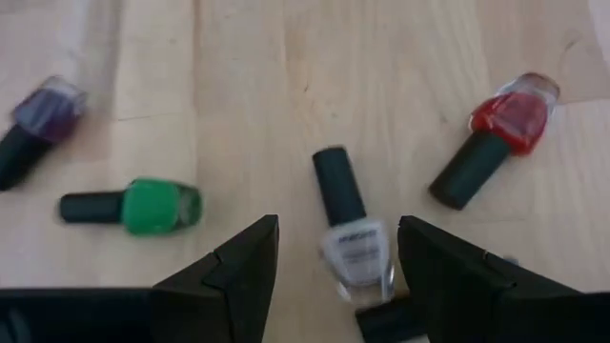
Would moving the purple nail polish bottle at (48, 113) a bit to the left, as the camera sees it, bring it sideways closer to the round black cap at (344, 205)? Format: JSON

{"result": "no"}

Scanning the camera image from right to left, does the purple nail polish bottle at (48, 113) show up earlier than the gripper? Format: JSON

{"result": "no"}

